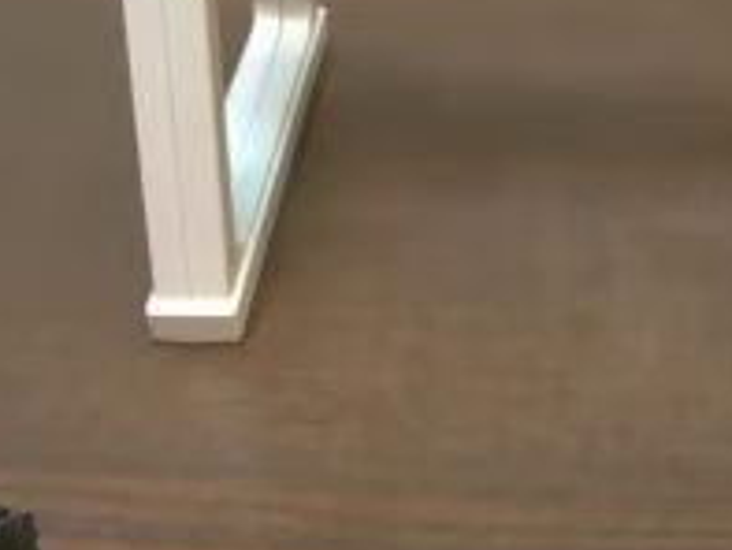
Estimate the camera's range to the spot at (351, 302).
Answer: 36.4 centimetres
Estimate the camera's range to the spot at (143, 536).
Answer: 30.9 centimetres
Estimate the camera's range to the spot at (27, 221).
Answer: 40.3 centimetres
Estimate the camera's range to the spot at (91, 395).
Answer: 34.5 centimetres
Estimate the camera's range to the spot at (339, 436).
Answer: 32.7 centimetres
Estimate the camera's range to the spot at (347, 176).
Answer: 40.9 centimetres
